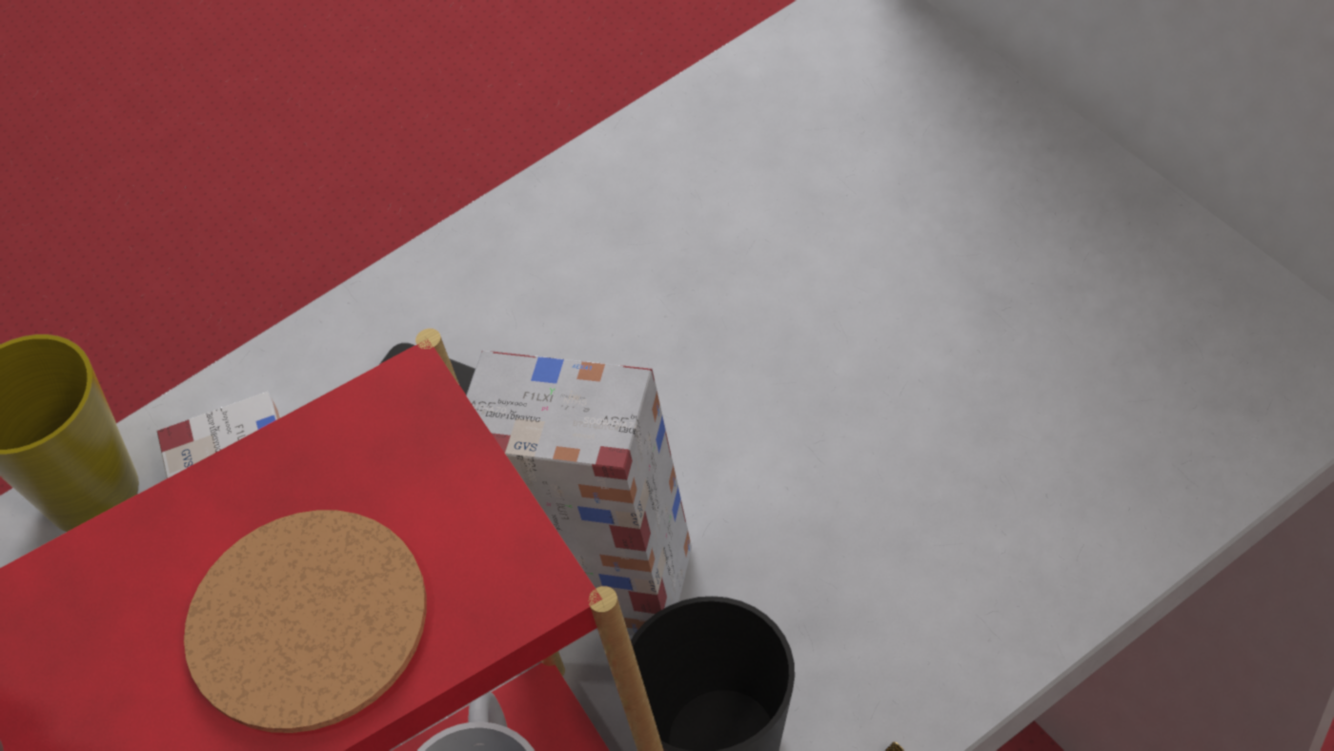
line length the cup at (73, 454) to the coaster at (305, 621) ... 42 centimeters
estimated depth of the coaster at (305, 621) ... 70 centimeters
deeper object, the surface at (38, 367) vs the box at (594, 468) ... The surface at (38, 367)
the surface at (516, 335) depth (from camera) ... 118 centimeters
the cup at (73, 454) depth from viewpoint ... 106 centimeters
